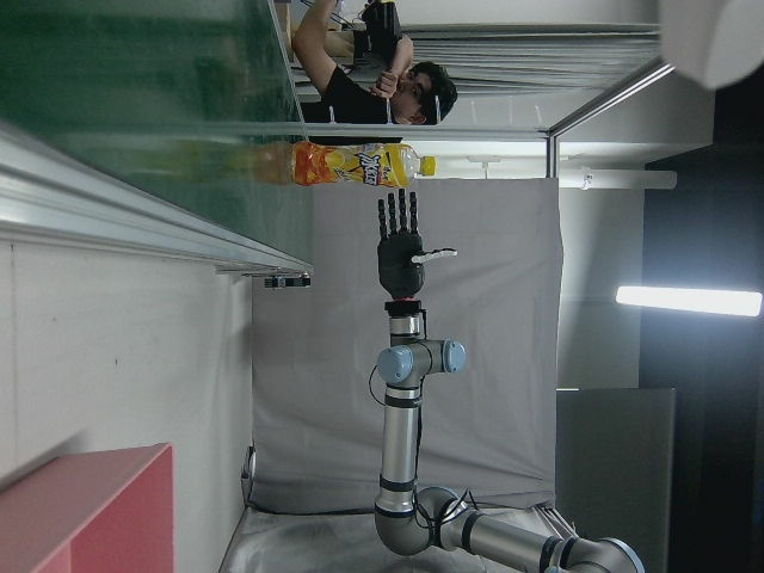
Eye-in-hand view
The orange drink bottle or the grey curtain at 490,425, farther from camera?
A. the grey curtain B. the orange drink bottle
A. the grey curtain
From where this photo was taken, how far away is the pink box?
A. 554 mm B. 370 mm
A. 554 mm
